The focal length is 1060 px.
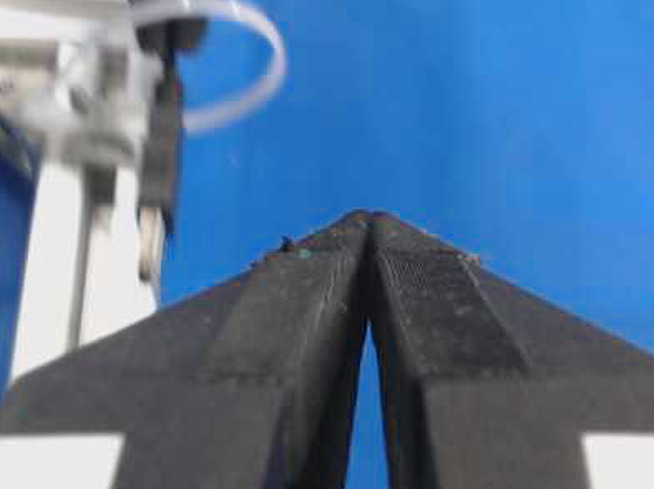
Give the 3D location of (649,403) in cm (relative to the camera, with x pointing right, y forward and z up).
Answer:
(2.2, 7.2, -1.1)

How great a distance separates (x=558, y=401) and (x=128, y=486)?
29 millimetres

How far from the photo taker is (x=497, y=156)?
320 millimetres

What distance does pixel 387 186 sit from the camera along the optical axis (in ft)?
1.004

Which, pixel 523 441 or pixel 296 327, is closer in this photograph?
pixel 523 441

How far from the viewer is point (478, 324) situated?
0.307 ft

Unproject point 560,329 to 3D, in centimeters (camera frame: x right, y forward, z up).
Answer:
(2.0, 9.1, -0.7)

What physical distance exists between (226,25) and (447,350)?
0.852 ft

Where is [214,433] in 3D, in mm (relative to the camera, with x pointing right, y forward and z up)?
(-7, 71, -13)

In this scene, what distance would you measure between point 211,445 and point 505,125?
271 mm

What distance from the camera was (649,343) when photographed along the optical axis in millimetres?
289

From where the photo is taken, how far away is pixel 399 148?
12.40 inches

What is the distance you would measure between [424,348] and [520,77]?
10.56 inches

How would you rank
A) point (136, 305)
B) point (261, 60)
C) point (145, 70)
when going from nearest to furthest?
point (136, 305)
point (145, 70)
point (261, 60)

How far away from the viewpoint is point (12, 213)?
10.92 inches

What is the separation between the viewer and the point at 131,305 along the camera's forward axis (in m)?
0.238

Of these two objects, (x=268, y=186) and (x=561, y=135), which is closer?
(x=268, y=186)

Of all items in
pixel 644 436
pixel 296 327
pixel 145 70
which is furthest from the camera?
pixel 145 70

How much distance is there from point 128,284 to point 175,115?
41 millimetres

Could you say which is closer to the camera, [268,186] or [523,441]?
[523,441]

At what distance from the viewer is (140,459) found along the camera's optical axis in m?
0.069

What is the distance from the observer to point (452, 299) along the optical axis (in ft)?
0.337

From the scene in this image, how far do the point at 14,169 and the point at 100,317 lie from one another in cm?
6.6
